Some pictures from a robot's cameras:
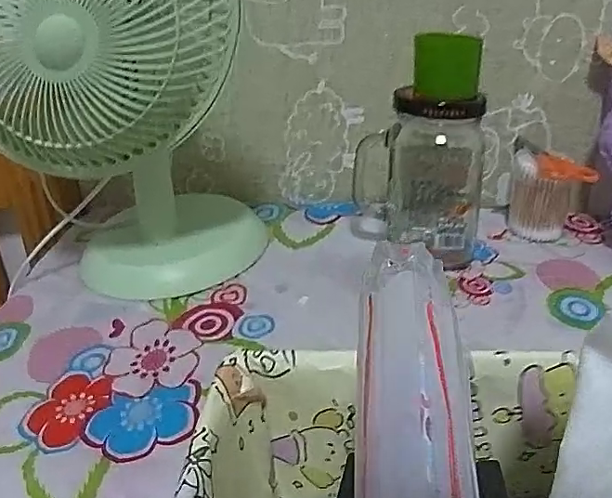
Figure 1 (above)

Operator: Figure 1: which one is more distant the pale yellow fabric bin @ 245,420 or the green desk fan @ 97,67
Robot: That would be the green desk fan.
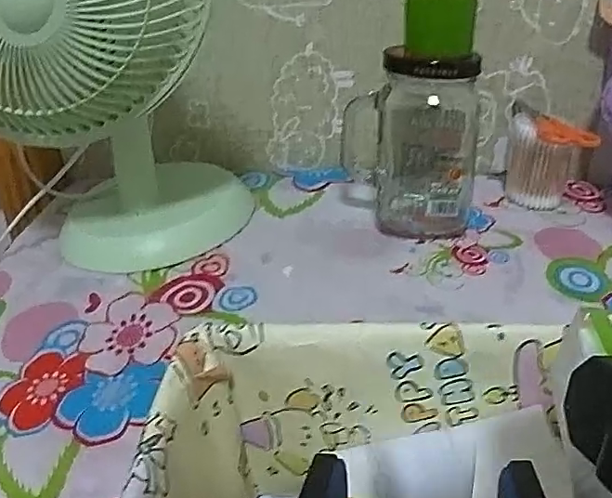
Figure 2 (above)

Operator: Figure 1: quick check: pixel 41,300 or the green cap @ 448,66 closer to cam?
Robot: The green cap @ 448,66 is nearer the lens.
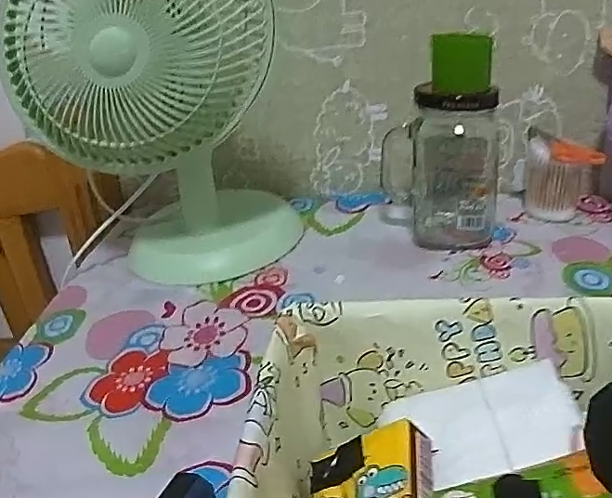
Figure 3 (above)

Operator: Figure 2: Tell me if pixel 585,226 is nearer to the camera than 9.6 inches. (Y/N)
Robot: N
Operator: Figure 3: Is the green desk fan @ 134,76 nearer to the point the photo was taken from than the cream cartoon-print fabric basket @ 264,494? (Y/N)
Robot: N
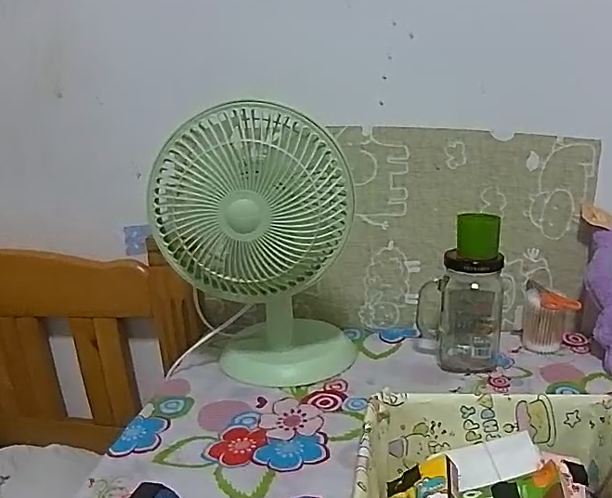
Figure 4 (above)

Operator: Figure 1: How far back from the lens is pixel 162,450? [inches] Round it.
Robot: Close to 12 inches.
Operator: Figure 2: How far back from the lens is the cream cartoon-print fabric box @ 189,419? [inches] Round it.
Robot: Approximately 7 inches.
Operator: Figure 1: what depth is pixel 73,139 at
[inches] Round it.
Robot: Maybe 14 inches.
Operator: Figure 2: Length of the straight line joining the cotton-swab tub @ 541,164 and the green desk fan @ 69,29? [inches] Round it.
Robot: Somewhere around 15 inches.
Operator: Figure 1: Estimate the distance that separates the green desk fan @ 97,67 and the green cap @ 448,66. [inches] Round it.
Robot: I get 9 inches.
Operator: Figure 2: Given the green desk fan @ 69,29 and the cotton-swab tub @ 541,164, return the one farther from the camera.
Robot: The farther one is the cotton-swab tub.
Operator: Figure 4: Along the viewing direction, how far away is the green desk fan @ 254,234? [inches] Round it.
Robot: 22 inches.
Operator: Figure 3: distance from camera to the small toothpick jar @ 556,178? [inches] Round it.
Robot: Approximately 20 inches.
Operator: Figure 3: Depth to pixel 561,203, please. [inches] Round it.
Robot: Roughly 21 inches.
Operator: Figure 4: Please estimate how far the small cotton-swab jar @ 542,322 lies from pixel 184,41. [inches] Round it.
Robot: 25 inches or so.
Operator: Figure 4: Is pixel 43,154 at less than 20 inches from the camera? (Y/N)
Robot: N
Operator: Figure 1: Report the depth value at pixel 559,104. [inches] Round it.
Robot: Roughly 20 inches.
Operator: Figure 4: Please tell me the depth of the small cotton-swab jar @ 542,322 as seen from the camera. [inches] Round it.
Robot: I'd say 27 inches.
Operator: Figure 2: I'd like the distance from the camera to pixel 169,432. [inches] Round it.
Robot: About 6 inches.
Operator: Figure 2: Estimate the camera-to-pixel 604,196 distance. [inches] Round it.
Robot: It's roughly 19 inches from the lens.
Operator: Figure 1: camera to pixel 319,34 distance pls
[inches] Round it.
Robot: Estimated at 20 inches.
